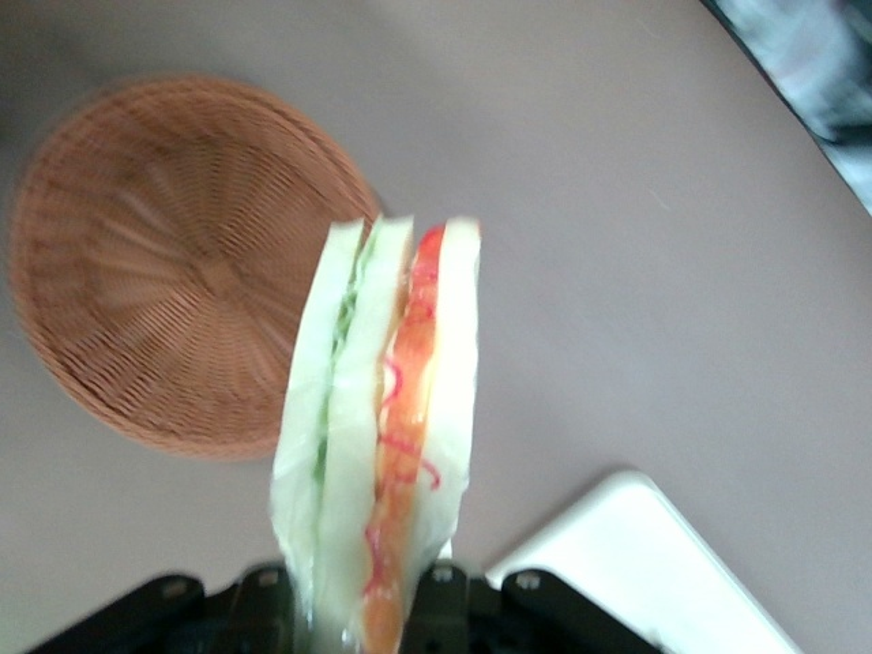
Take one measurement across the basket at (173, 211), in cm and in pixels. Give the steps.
True size ≈ 28.5 cm
Opposite edges: (101, 419), (248, 86)
Apparent size = √((248 - 101)² + (419 - 86)²) = 364 px
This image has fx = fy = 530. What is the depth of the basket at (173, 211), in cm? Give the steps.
Depth = focal length × true size / apparent size = 530 × 28.5 / 364 = 41.5 cm
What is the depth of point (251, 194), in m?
0.428
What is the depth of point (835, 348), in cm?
48.3
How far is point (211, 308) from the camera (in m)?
0.445
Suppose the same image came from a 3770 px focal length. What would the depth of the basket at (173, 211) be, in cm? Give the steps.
Depth = focal length × true size / apparent size = 3770 × 28.5 / 364 = 295.2 cm
